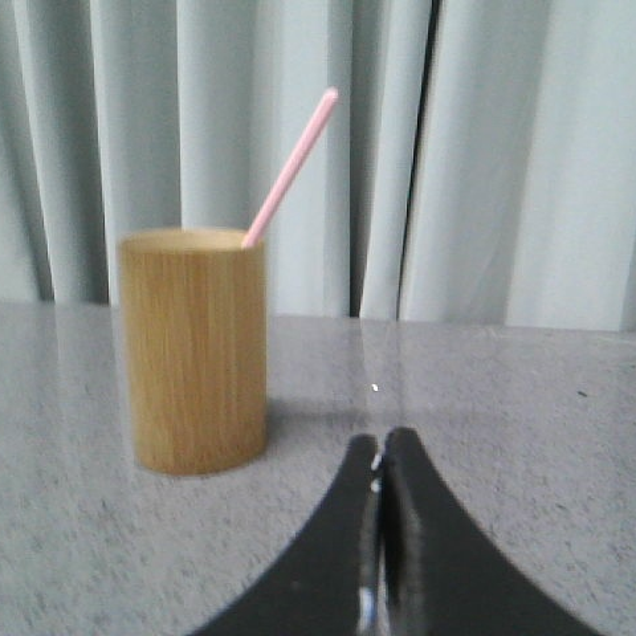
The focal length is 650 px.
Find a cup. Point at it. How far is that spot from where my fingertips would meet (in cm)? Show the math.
Where the fingertips would meet: pixel (398, 481), depth ≈ 11.7 cm
Cup: pixel (192, 285), depth ≈ 34.3 cm
Ahead = object depth − fingertip depth = 34.3 − 11.7 = 22.6 cm
Right of the fingertips ≈ -10.2 cm
Down from the fingertips ≈ -4.1 cm
Straight-line distance = √(ahead² + right² + down²) = √(22.6² + (-10.2)² + (-4.1)²) = 25.1 cm
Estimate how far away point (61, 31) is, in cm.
68.3
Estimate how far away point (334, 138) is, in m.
0.67
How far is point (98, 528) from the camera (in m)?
0.32
